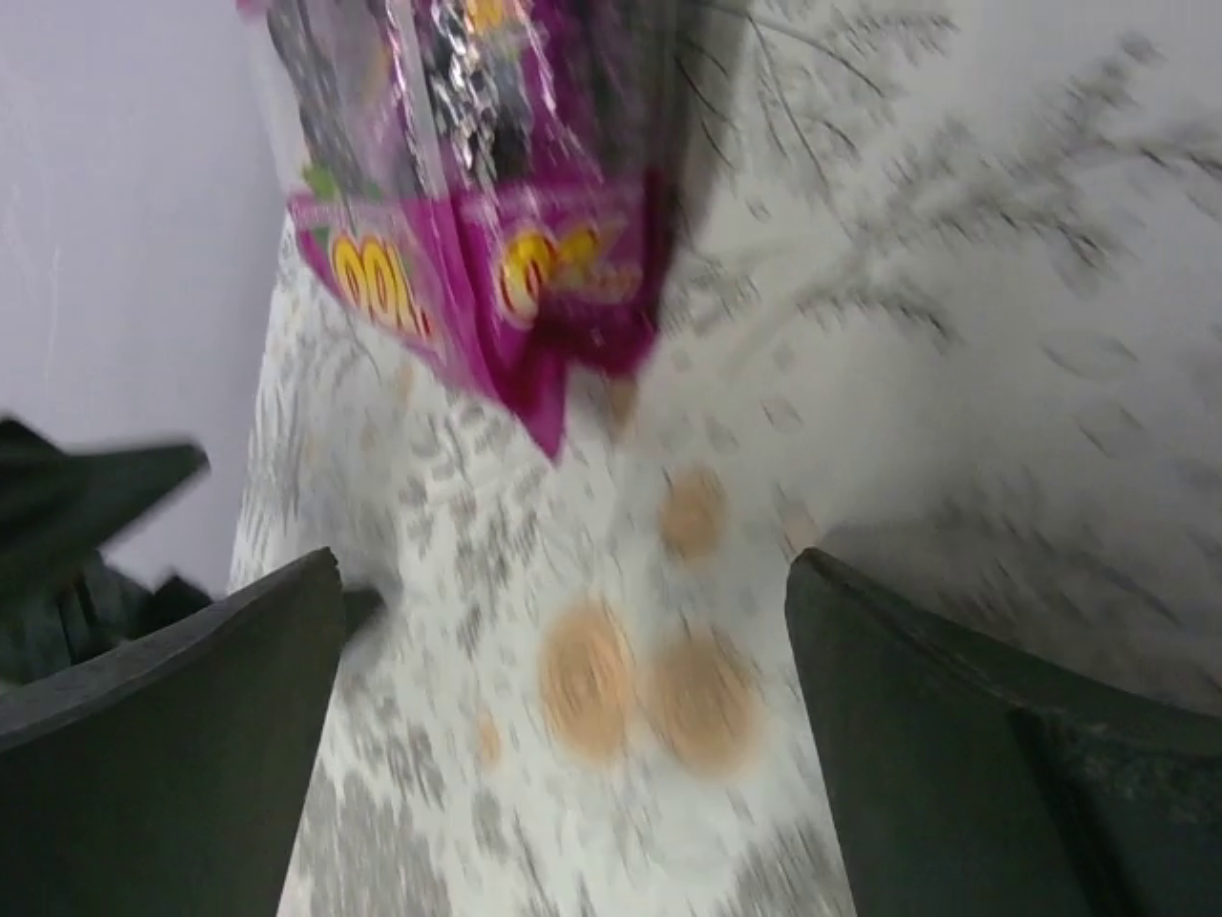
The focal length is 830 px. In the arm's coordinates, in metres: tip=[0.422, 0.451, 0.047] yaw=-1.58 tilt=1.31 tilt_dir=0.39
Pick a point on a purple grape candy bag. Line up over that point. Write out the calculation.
Purple grape candy bag: at (478, 182)
Going straight down, the gripper lands at: (718, 579)
Error right in the picture: about -0.003 m
Error up in the picture: about 0.073 m
Picture right, in the arm's axes = (cos(yaw), sin(yaw)) = (cos(-1.58), sin(-1.58)) = (-0.009, -1.000)
Picture up, in the arm's axes = (-sin(yaw), cos(yaw)) = (1.000, -0.009)
Move = error right * picture right + error up * picture up = -0.003 * (-0.009, -1.000) + 0.073 * (1.000, -0.009) = (0.073, 0.002) m
Goal = tip + move = (0.422, 0.451) + (0.073, 0.002) = (0.495, 0.453) m
Distance to move = sqrt(0.073^2 + 0.002^2) = 0.073 m
Lined up before moving (within 0.02 m)? 0.073 >= 0.02, so no
